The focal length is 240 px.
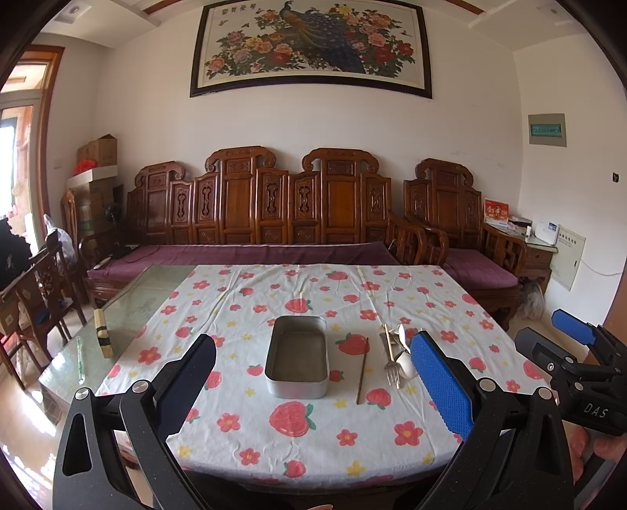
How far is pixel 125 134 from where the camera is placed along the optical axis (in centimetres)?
138.0

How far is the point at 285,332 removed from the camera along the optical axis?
0.596 metres

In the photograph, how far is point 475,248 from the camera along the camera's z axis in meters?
1.580

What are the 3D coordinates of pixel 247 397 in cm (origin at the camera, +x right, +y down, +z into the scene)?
(-12.8, 25.4, 41.1)

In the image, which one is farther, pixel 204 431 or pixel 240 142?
pixel 240 142

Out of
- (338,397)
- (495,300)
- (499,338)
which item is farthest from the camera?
(495,300)

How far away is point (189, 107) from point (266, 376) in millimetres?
1907

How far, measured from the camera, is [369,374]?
474 mm

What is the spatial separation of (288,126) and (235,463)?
1745 millimetres

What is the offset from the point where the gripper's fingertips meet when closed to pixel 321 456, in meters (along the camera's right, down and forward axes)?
(0.013, 0.270, 0.171)

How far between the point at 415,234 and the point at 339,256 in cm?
45.0

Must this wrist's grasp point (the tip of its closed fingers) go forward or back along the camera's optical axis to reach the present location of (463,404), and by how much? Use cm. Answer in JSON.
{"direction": "back", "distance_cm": 6.9}

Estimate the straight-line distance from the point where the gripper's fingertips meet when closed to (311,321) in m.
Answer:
0.466

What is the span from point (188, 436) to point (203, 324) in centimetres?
34.8

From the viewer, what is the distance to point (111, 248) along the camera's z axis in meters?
1.368

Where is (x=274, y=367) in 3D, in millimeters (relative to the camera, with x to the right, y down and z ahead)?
(-83, 218, 489)

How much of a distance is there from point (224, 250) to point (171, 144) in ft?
3.260

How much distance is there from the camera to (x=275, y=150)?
4.987 ft

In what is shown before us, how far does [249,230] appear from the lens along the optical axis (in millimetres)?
1599

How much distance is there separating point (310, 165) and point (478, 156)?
1.371 m

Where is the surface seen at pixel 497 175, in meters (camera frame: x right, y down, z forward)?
(1.570, -0.781, 1.493)

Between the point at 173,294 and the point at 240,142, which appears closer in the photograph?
the point at 173,294

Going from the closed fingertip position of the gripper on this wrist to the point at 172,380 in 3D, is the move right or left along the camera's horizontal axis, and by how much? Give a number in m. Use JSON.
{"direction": "left", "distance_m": 0.052}

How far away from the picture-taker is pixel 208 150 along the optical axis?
1.499 meters

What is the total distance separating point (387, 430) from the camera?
34.1 cm

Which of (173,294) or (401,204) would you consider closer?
(173,294)

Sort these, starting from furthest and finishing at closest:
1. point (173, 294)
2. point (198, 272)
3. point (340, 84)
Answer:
1. point (340, 84)
2. point (198, 272)
3. point (173, 294)
